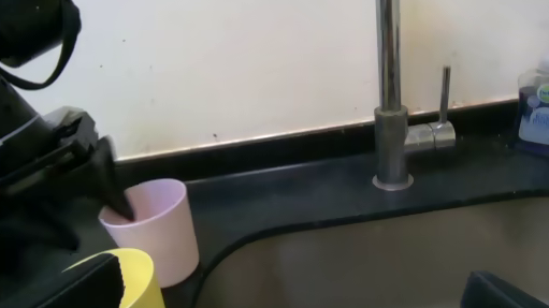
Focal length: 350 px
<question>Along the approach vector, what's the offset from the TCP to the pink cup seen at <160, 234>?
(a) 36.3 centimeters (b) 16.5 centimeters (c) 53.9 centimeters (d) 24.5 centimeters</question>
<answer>b</answer>
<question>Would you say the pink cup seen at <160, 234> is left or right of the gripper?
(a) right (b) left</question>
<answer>b</answer>
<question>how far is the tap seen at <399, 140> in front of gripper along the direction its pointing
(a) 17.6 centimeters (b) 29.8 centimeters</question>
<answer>b</answer>
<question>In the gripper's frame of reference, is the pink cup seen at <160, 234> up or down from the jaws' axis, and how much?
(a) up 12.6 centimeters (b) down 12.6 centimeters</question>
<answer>b</answer>
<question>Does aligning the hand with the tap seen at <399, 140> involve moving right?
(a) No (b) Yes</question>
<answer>b</answer>
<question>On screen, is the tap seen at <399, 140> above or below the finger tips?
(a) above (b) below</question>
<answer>a</answer>
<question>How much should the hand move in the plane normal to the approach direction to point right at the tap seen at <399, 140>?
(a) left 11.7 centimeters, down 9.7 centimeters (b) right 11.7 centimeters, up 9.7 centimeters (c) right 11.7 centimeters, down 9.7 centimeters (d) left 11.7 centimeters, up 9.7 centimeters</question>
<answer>c</answer>
